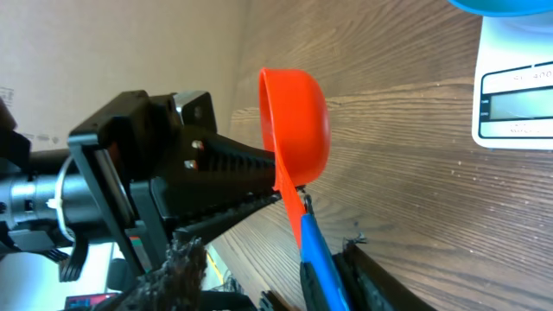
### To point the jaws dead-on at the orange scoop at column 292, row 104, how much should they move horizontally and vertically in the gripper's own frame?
0.8 centimetres to the right, 3.8 centimetres up.

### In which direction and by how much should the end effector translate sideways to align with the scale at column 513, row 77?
18.9 centimetres to the right.

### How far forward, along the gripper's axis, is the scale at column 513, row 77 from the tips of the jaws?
About 15.6 centimetres.

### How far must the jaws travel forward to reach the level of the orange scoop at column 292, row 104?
About 5.7 centimetres.

